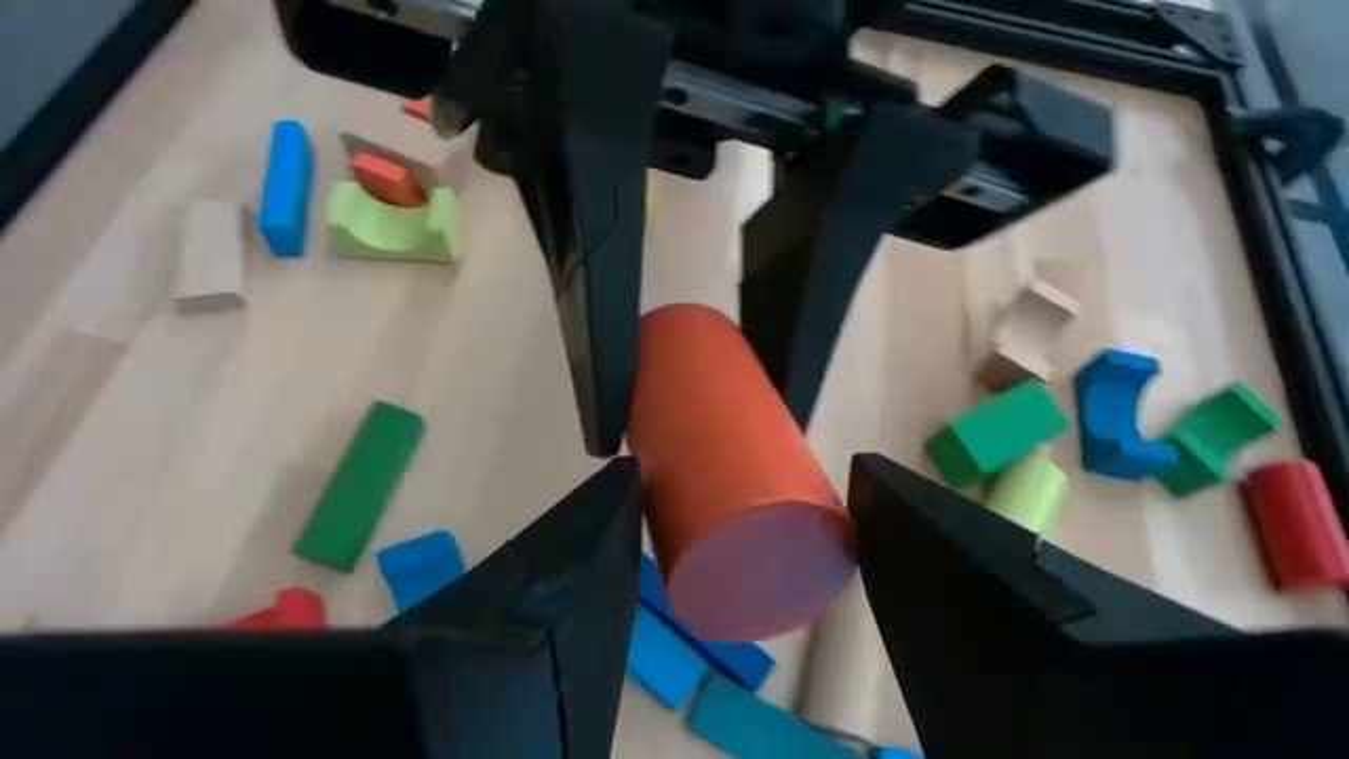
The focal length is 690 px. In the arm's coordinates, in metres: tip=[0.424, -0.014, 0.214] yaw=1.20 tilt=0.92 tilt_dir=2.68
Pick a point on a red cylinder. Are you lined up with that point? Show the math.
Red cylinder: pixel (751, 528)
Spot straight below the gripper: (737, 491)
Gap right in the image ≈ -0.001 m
Gap up in the image ≈ -0.011 m
Image right, in the arm's axes = (cos(yaw), sin(yaw)) = (cos(1.20), sin(1.20)) = (0.362, 0.932)
Image up, in the arm's axes = (-sin(yaw), cos(yaw)) = (-0.932, 0.362)
Move = gap right × image right + gap up × image up = -0.001 × (0.362, 0.932) + (-0.011) × (-0.932, 0.362) = (0.010, -0.005) m
New position = tip + move = (0.424, -0.014) + (0.010, -0.005) = (0.434, -0.019) m
Distance to move = √(0.010² + (-0.005)²) = 0.011 m
Lined up (within 0.02 m)? 0.011 < 0.02, so yes
